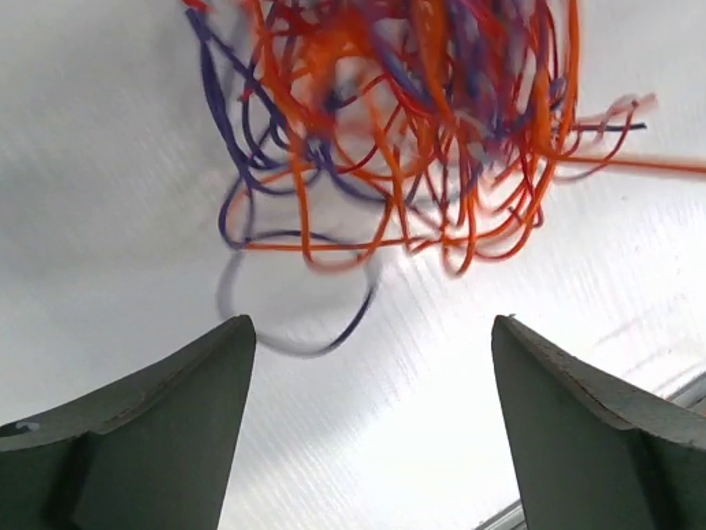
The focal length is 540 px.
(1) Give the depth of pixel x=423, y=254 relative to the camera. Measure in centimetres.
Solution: Roughly 18.9 centimetres
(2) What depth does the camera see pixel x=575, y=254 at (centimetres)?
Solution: Roughly 20.5 centimetres
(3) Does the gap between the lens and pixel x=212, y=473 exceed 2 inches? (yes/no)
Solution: Yes
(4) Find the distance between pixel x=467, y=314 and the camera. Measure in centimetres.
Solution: Roughly 20.0 centimetres
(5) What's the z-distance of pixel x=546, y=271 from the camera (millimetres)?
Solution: Roughly 204 millimetres
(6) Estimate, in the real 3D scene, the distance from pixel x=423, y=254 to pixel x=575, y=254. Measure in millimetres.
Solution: Roughly 64 millimetres
